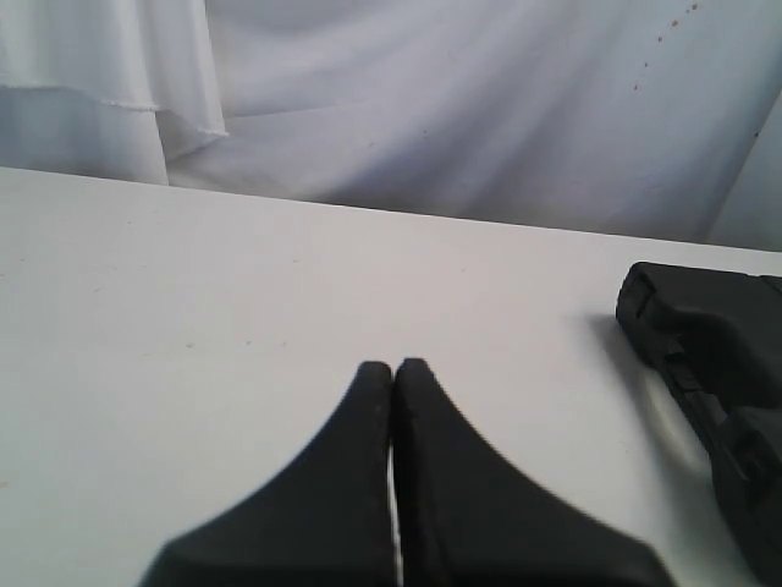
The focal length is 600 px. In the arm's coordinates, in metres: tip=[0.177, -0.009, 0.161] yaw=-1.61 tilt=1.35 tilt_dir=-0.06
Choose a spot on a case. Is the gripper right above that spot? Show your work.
Case: pixel (715, 368)
Spot straight below the gripper: below the image
Error right in the image ~ 0.245 m
Error up in the image ~ 0.236 m
Image right, in the arm's axes = (cos(yaw), sin(yaw)) = (cos(-1.61), sin(-1.61)) = (-0.039, -0.999)
Image up, in the arm's axes = (-sin(yaw), cos(yaw)) = (0.999, -0.039)
Move = error right * image right + error up * image up = 0.245 * (-0.039, -0.999) + 0.236 * (0.999, -0.039) = (0.226, -0.254) m
Goal = tip + move = (0.177, -0.009) + (0.226, -0.254) = (0.403, -0.263) m
Length of the move = sqrt(0.226**2 + (-0.254)**2) = 0.340 m
Lined up (within 0.02 m)? 0.340 >= 0.02, so no
